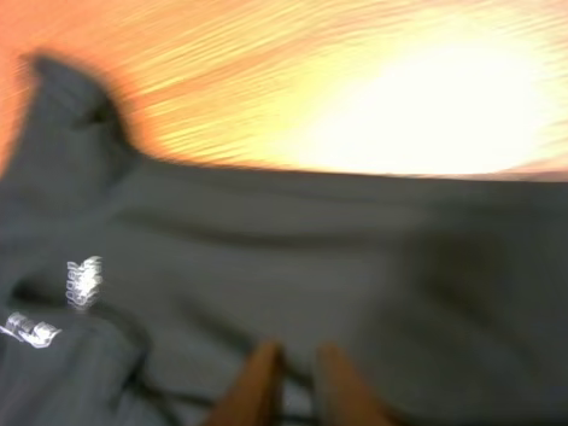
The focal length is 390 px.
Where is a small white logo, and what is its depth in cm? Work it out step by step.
Location: (83, 282)
Opposite edges: (84, 261), (84, 309)
Span in the image = 309 - 261 = 48 px
Physical span ~ 4.2 cm
Distance from the camera = focal length * physical span / span in the image = 390 * 4.2 / 48 = 34.1 cm
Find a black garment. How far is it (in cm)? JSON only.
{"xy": [493, 291], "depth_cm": 22.8}
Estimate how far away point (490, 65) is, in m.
0.229
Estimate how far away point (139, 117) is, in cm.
31.8
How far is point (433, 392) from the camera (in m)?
0.239
